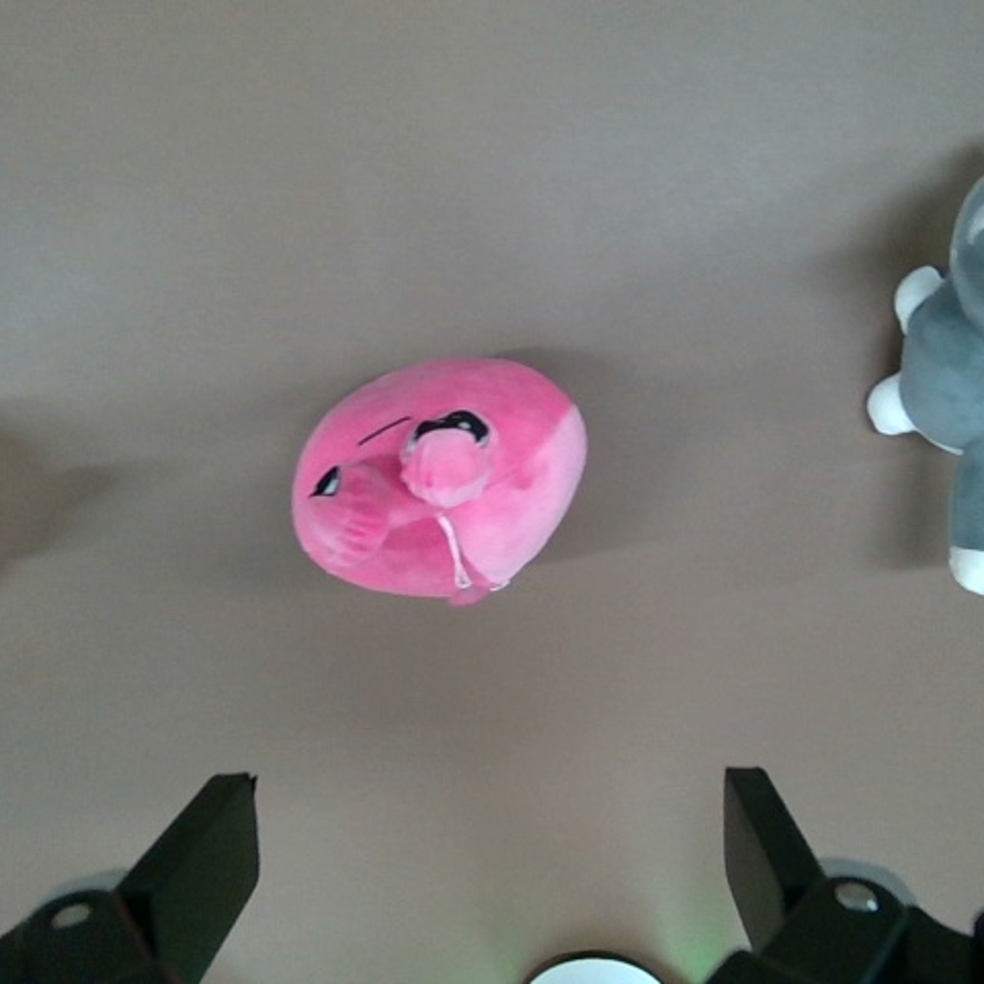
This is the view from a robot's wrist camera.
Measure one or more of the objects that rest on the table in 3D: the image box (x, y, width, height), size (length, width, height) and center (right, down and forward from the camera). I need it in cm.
1. pink plush toy: [291, 359, 295, 246]; [14.9, 13.6, 19.7]; [-1.8, -1.0, 48.0] cm

